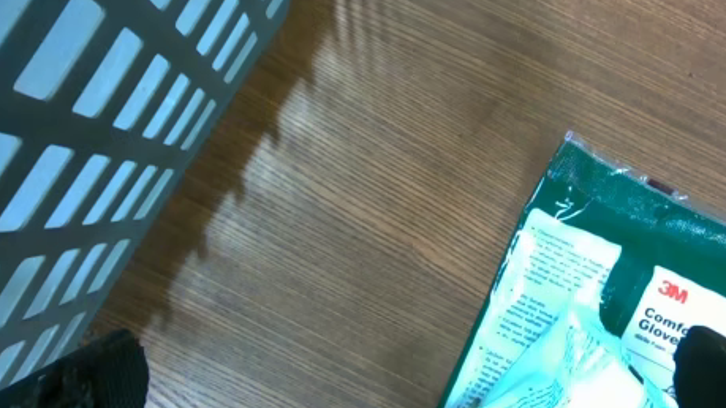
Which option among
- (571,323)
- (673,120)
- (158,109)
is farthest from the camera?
(673,120)

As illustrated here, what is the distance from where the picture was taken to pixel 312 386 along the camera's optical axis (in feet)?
0.91

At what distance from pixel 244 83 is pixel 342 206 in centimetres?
8.8

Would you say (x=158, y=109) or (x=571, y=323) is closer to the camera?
(x=158, y=109)

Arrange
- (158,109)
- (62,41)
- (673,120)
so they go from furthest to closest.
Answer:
(673,120), (158,109), (62,41)

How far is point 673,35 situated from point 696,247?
0.12 meters

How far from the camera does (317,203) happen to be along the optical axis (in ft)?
0.93

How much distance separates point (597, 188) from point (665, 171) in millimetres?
44

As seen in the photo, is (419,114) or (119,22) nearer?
(119,22)

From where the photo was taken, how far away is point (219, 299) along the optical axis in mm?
284

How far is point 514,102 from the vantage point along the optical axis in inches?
11.03

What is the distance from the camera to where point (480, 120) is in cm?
28.1

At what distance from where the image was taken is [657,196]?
0.27m

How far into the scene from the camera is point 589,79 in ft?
0.91

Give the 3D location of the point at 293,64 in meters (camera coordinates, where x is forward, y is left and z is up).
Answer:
(0.289, 0.038, 0.078)

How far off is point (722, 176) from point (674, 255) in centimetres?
5.9

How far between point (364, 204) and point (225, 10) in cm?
12.7

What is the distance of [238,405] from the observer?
28.1 cm

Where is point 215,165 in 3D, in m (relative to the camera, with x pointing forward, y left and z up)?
(0.288, 0.079, 0.021)

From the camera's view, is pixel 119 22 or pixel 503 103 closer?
pixel 119 22

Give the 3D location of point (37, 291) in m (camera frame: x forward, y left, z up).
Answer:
(0.183, 0.107, -0.029)

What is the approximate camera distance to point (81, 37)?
0.414 ft

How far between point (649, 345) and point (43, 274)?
0.879 ft
